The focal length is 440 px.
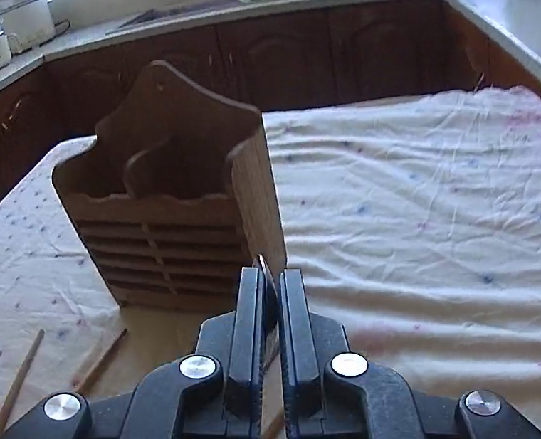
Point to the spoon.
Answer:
(265, 268)

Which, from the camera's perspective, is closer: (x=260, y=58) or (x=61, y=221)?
(x=61, y=221)

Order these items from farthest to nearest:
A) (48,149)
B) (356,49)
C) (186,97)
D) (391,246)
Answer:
(48,149)
(356,49)
(391,246)
(186,97)

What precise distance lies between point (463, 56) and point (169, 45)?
914mm

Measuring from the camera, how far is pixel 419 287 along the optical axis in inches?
12.59

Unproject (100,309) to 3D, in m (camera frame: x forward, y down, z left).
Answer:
(0.362, 0.082, 0.148)

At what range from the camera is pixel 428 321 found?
293 millimetres

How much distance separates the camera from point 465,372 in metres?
0.252

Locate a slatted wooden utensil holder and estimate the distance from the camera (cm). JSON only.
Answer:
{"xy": [177, 219], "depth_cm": 27.6}

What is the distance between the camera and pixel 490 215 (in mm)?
363

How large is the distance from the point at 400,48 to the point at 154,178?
115.9cm

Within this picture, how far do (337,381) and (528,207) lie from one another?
36.4 centimetres

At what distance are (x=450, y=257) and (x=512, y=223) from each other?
7.3cm

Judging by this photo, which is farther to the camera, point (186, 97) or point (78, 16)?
point (78, 16)

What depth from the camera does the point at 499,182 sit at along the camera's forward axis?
39.6 centimetres

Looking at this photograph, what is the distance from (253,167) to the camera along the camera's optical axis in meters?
0.275

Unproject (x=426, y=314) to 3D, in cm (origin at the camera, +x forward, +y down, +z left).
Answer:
(29.7, 7.0, -11.1)

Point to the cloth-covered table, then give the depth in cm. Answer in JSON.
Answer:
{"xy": [468, 219], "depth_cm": 36.6}

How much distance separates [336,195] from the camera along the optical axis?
438mm

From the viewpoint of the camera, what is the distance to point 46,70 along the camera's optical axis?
144.2 cm
